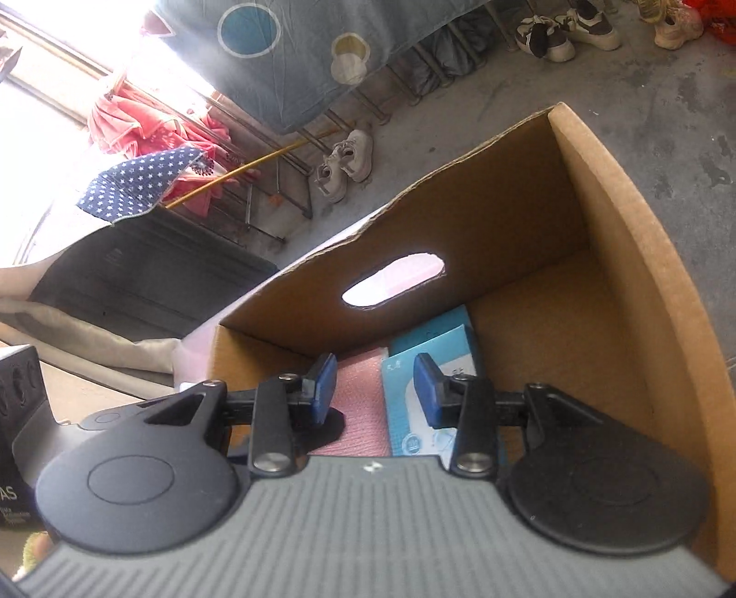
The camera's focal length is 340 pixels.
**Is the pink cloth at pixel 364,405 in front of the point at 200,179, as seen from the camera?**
Yes

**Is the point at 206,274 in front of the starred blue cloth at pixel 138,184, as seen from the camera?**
No

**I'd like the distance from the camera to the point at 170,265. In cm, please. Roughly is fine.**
80 cm

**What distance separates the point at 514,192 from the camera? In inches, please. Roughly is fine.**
6 in

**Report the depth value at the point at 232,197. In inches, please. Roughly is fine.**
57 in

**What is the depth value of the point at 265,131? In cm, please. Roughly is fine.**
133 cm

